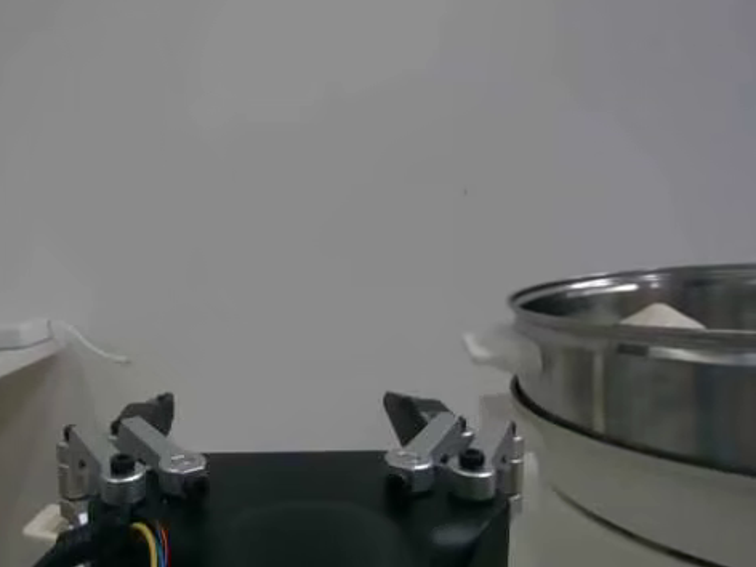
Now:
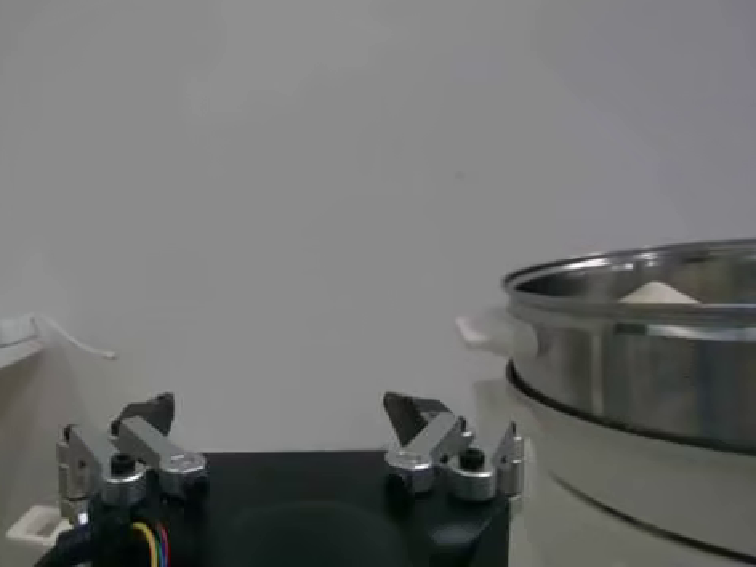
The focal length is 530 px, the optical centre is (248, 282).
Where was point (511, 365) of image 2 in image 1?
[516, 380]
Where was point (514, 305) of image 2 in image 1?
[520, 323]
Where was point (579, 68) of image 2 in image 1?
[588, 91]
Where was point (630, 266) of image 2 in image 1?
[634, 287]
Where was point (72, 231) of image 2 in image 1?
[89, 237]
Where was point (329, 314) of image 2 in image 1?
[338, 325]
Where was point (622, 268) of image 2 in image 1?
[626, 288]
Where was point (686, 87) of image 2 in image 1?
[693, 112]
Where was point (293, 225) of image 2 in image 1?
[305, 237]
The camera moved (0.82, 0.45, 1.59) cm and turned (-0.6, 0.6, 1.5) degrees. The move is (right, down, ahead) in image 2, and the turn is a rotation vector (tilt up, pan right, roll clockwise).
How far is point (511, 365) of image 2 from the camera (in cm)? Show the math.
Same point in image 1: (516, 380)
Lens distortion: small
With the camera's turn undone = (516, 380) rotated by (0.6, -0.6, -1.5) degrees = (511, 367)
Disparity in y = 367 - 365 = 2 px, too small to triangulate
Depth by eye ≈ 39.2 cm
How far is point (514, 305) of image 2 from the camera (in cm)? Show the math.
Same point in image 1: (520, 323)
Lens distortion: small
With the camera's turn undone = (520, 323) rotated by (0.6, -0.6, -1.5) degrees = (514, 310)
Disparity in y = 310 - 305 = 5 px, too small to triangulate
Depth by eye ≈ 35.7 cm
